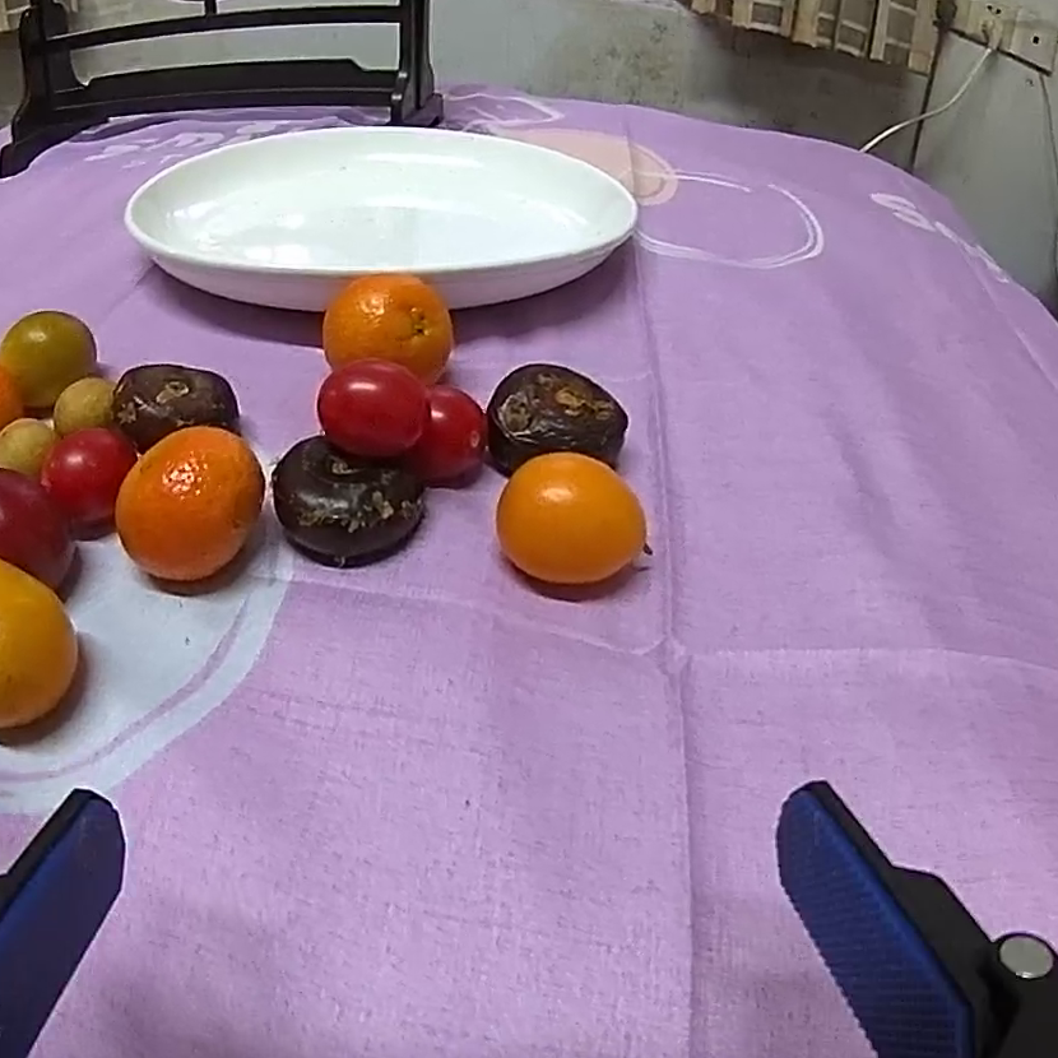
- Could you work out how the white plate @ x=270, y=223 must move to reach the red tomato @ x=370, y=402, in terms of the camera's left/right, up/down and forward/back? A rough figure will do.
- 76 mm right / 141 mm down / 178 mm back
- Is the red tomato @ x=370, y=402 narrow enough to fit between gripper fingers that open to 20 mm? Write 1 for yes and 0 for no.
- 0
